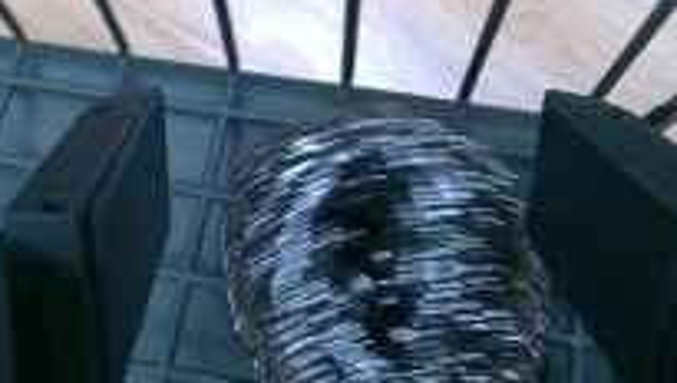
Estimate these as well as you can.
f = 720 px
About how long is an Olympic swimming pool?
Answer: 50 metres
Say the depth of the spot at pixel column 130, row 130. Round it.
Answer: 9 cm
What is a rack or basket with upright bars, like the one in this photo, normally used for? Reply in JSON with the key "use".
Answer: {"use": "holding or storing items"}
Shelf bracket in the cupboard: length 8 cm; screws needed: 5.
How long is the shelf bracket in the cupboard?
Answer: 8 cm
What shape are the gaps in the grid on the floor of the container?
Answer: They are roughly square or rectangular.
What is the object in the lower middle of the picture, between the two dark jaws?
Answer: It is a shiny, rounded object with a surface of fine silvery and dark strands, like a metal scouring pad.
